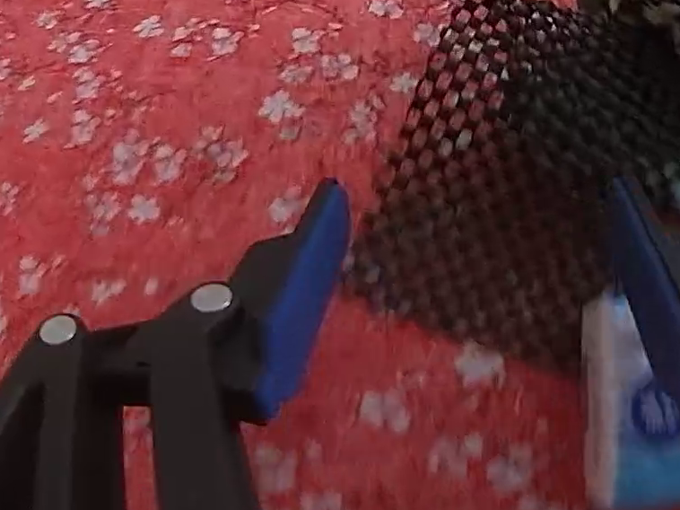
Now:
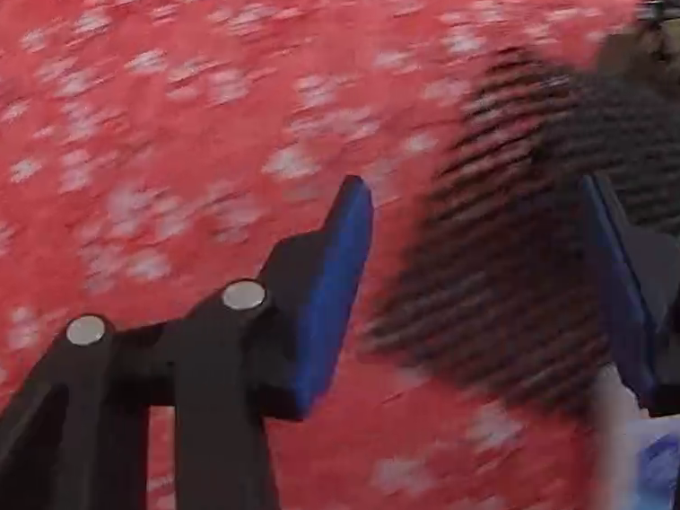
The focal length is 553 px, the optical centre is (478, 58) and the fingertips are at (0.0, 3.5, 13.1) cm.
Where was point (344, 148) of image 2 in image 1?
[330, 91]
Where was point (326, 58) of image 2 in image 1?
[315, 11]
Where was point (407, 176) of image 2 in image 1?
[391, 113]
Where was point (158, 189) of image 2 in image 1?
[155, 138]
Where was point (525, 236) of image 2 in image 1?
[509, 167]
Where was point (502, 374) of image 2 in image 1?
[486, 310]
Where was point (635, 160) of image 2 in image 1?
[615, 91]
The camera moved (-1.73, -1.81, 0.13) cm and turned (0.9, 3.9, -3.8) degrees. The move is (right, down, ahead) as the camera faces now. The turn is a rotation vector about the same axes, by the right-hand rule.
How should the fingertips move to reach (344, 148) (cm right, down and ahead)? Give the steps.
Match in image 1: (330, 91)
Lens distortion: small
Without the rotation = (330, 91) rotated by (-0.9, -3.9, 3.8) degrees = (287, 89)
Disparity in y = 89 - 148 = -59 px
Pixels from centre = 89 - 58 = 31 px
Depth = (focal length * move down - pixels from centre * move ahead) / disparity = (553 * (-1.81) - 31 * 0.13) / (-59) = (-1000.93 - 4.03) / (-59) = -1004.96 / (-59) = 17.0 cm
Right of the camera ~ -4.2 cm
Down from the camera ~ 2.9 cm
Offset = (right, down, depth) - fingertips = (-4.2, 2.9, 17.0) - (0.0, 3.5, 13.1) = (-4.2, -0.6, 3.9) cm
Would the fingertips close on that exact spot? no
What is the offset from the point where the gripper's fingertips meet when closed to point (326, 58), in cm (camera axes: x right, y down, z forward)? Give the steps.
Match in image 1: (315, 11)
Lens distortion: small
Without the rotation = (315, 11) rotated by (-0.9, -3.9, 3.8) degrees = (277, 7)
Disparity in y = 7 - 58 = -51 px
Pixels from centre = 7 - 58 = -51 px
Depth = (focal length * move down - pixels from centre * move ahead) / disparity = (553 * (-1.81) - (-51) * 0.13) / (-51) = (-1000.93 - (-6.63)) / (-51) = -994.3 / (-51) = 19.5 cm
Right of the camera = (x - centre x) * depth / focal length = (326 - 478) * 19.5 / 553 = -5.4 cm
Down from the camera = (y - centre y) * depth / focal length = (58 - 58) * 19.5 / 553 = 0.0 cm
Offset = (right, down, depth) - fingertips = (-5.4, 0.0, 19.5) - (0.0, 3.5, 13.1) = (-5.4, -3.5, 6.4) cm
Would the fingertips close on that exact spot? no
